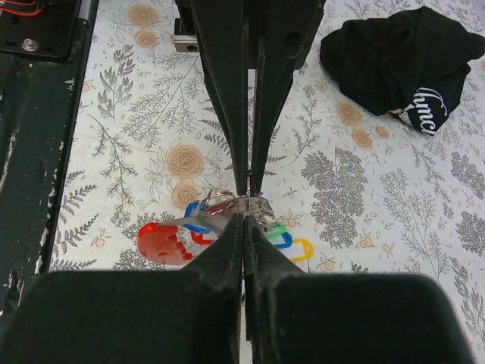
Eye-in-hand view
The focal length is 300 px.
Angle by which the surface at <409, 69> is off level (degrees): 17 degrees
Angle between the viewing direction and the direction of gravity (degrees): 27 degrees
